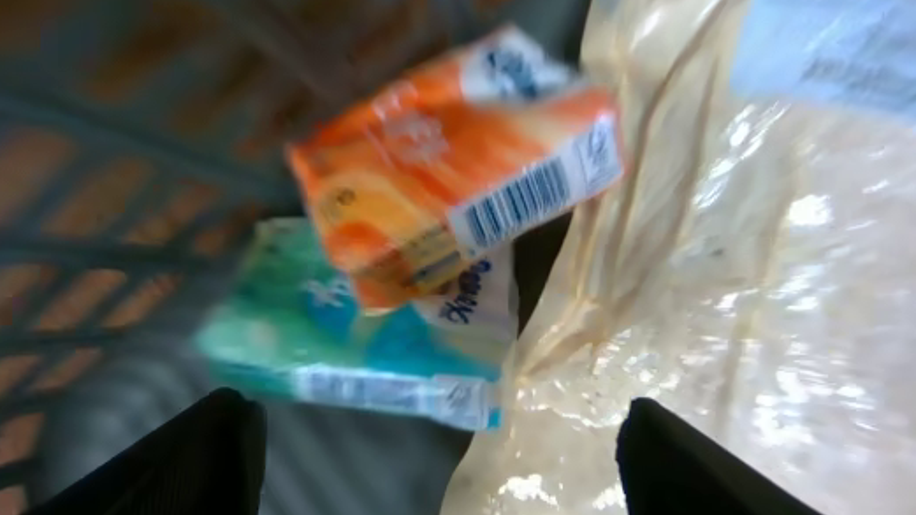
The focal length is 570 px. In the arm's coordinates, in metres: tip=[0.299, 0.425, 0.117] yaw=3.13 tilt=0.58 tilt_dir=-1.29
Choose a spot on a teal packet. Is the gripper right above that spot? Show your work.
Teal packet: at (408, 361)
Going straight down, the gripper lands at: (460, 385)
Offset right in the image ≈ -0.012 m
Offset up in the image ≈ 0.005 m
Image right, in the arm's axes = (cos(yaw), sin(yaw)) = (cos(3.13), sin(3.13)) = (-1.000, 0.012)
Image up, in the arm's axes = (-sin(yaw), cos(yaw)) = (-0.012, -1.000)
Move = offset right * image right + offset up * image up = -0.012 * (-1.000, 0.012) + 0.005 * (-0.012, -1.000) = (0.012, -0.005) m
New position = tip + move = (0.299, 0.425) + (0.012, -0.005) = (0.311, 0.420) m
Length of the move = sqrt(0.012^2 + (-0.005)^2) = 0.013 m
Lined up (within 0.02 m)? 0.013 < 0.02, so yes
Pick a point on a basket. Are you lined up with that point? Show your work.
Basket: at (120, 41)
Going straight down, the gripper lands at: (460, 385)
Offset right in the image ≈ -0.051 m
Offset up in the image ≈ 0.062 m
Image right, in the arm's axes = (cos(yaw), sin(yaw)) = (cos(3.13), sin(3.13)) = (-1.000, 0.012)
Image up, in the arm's axes = (-sin(yaw), cos(yaw)) = (-0.012, -1.000)
Move = offset right * image right + offset up * image up = -0.051 * (-1.000, 0.012) + 0.062 * (-0.012, -1.000) = (0.050, -0.063) m
New position = tip + move = (0.299, 0.425) + (0.050, -0.063) = (0.349, 0.362) m
Length of the move = sqrt(0.050^2 + (-0.063)^2) = 0.080 m
Lined up (within 0.02 m)? 0.080 >= 0.02, so no
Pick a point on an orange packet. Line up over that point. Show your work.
Orange packet: at (475, 148)
Going straight down, the gripper lands at: (460, 385)
Offset right in the image ≈ 0.003 m
Offset up in the image ≈ 0.054 m
Image right, in the arm's axes = (cos(yaw), sin(yaw)) = (cos(3.13), sin(3.13)) = (-1.000, 0.012)
Image up, in the arm's axes = (-sin(yaw), cos(yaw)) = (-0.012, -1.000)
Move = offset right * image right + offset up * image up = 0.003 * (-1.000, 0.012) + 0.054 * (-0.012, -1.000) = (-0.004, -0.054) m
New position = tip + move = (0.299, 0.425) + (-0.004, -0.054) = (0.295, 0.371) m
Length of the move = sqrt((-0.004)^2 + (-0.054)^2) = 0.054 m
Already lined up (within 0.02 m)? 0.054 >= 0.02, so no
